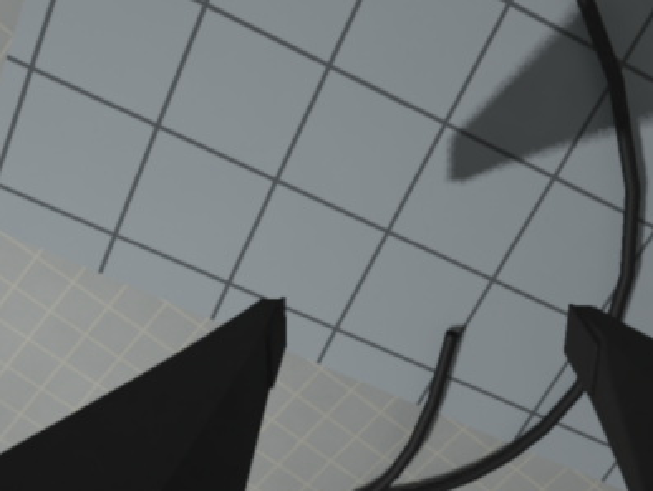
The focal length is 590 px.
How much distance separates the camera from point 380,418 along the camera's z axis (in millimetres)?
210

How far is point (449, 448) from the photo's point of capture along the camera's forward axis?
214 millimetres

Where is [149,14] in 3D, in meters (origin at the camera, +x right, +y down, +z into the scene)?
(-0.049, -0.065, 0.163)

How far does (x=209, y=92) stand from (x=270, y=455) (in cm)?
12.9

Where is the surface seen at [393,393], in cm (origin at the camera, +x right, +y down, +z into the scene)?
(2.3, 5.1, 20.5)

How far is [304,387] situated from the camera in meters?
0.207

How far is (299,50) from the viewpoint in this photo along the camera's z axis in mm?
164

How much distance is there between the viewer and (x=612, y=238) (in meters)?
0.180

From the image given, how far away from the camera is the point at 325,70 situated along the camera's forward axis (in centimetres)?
16.6

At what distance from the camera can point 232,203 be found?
0.182 meters

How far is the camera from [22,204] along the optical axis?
0.610 feet

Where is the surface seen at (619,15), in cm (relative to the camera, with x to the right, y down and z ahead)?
(8.3, -6.5, 15.5)

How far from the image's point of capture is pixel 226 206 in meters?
0.183
